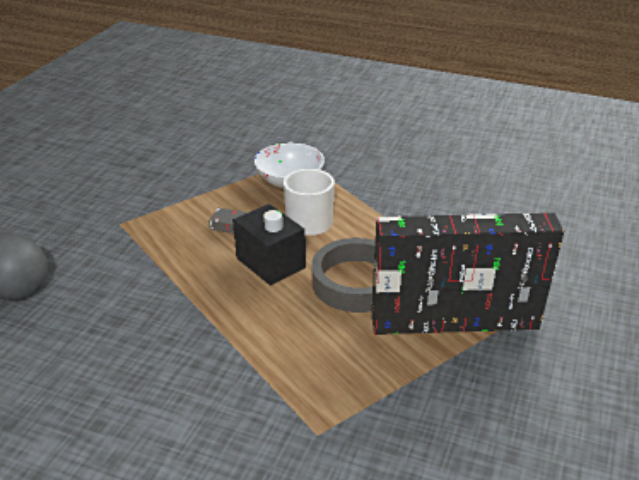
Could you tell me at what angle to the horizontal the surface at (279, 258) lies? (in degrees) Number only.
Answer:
90
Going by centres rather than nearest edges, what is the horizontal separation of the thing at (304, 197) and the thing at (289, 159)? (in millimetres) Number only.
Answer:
88
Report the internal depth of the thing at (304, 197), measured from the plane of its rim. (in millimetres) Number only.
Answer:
52
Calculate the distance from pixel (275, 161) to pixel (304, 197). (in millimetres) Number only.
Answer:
149
